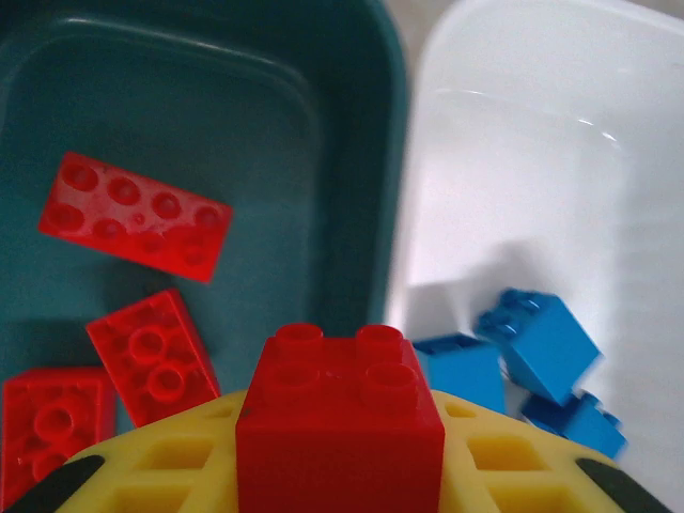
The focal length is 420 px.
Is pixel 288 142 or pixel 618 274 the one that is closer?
pixel 288 142

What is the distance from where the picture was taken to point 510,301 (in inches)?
8.01

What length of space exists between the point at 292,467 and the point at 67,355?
0.496 ft

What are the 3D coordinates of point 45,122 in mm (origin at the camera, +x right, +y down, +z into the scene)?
(-117, -56, 168)

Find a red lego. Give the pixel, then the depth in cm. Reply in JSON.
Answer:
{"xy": [340, 417], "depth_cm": 6.2}

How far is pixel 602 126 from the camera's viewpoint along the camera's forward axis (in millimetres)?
224

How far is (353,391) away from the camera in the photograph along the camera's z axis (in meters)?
0.069

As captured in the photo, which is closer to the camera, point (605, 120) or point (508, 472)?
point (508, 472)

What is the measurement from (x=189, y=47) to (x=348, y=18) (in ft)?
0.252

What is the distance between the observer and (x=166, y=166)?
0.587 feet

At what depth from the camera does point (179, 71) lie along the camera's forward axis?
180 millimetres

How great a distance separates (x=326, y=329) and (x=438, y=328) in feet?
0.200

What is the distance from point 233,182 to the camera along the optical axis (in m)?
0.185

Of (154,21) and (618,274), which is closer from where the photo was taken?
(154,21)

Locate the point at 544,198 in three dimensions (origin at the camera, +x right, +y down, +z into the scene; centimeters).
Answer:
(11.1, -3.3, 22.1)

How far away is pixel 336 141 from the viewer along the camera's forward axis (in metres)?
0.183

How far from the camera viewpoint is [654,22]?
17.1 centimetres
